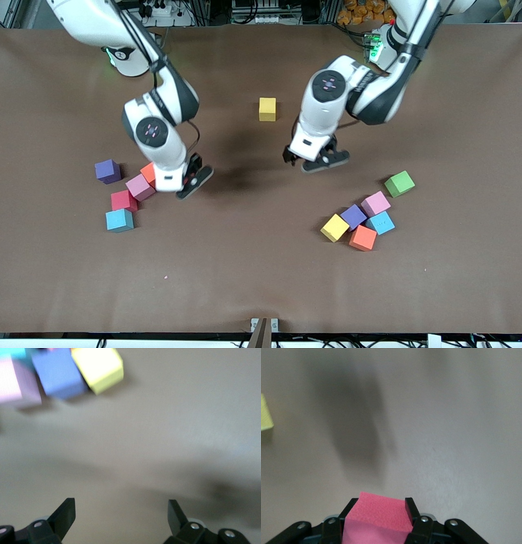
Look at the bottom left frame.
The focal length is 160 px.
Looking at the image, does the purple cube at [58, 374] sit to the right of the end effector? Return JSON. -> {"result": false}
Estimate how much forward motion is left before the fingertips come level with the purple cube at [58, 374]. [centimeters] Return JSON. -> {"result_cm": 10.1}
You're trying to reach the yellow cube at [99, 366]. Move left or right? Return JSON. -> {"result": "left"}
how far forward must the claw go to be level with the yellow cube at [99, 366]
[centimeters] Return JSON. -> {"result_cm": 10.2}
In the gripper's frame of reference, is the purple cube at [58, 374] up or down from the jaws' axis, and how much (centimeters)? Return JSON. Use signs: + is up. -> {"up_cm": 17.1}
How far is the yellow cube at [99, 366] from the tool's pointing line, up or down, in the wrist camera image (centimeters)? Return JSON. Positive means up. -> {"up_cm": 18.3}
